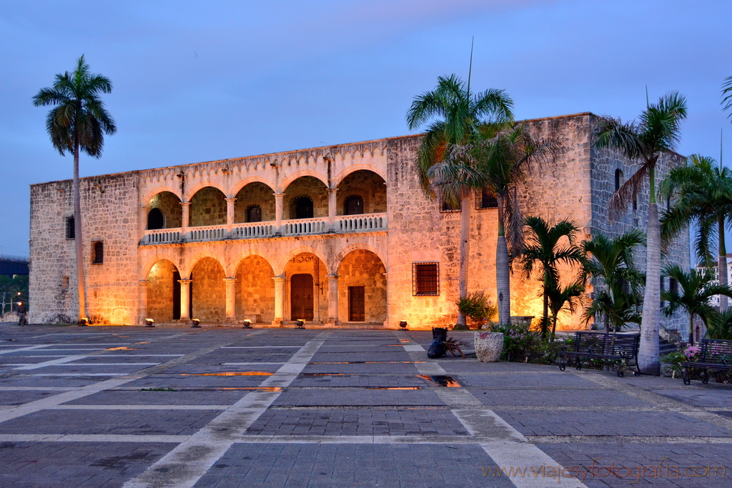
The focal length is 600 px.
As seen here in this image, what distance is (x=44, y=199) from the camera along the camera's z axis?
3189cm

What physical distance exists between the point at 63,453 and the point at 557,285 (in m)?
11.2

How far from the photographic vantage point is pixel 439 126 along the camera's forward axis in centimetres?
2072

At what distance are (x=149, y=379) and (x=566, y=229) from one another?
9584 mm

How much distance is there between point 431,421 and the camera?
25.0ft

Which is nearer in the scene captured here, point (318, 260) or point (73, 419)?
point (73, 419)

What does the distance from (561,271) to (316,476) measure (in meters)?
16.6

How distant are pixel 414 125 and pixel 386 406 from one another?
13.8 metres

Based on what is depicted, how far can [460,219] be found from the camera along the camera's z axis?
22.4m

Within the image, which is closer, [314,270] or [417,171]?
[417,171]

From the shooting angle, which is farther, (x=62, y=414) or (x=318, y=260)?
(x=318, y=260)

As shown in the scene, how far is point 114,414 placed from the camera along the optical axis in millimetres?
8211

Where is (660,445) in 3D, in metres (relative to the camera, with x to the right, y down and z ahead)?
(3.11, 2.13, 6.38)

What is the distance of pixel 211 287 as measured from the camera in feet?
99.0

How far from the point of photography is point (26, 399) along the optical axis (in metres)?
9.53

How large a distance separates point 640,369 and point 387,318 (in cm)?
1295

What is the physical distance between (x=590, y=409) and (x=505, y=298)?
20.0ft

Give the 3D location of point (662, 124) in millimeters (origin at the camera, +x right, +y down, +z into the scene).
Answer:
(5548, -2235, 11305)

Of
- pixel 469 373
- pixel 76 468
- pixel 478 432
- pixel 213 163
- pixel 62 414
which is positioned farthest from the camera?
pixel 213 163

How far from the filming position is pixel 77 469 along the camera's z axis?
5.72 m

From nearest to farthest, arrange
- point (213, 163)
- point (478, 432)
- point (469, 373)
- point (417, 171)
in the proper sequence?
point (478, 432)
point (469, 373)
point (417, 171)
point (213, 163)

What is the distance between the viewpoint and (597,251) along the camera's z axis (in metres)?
13.5

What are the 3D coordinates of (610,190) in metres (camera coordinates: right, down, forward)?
(8.57, -1.88, 21.19)
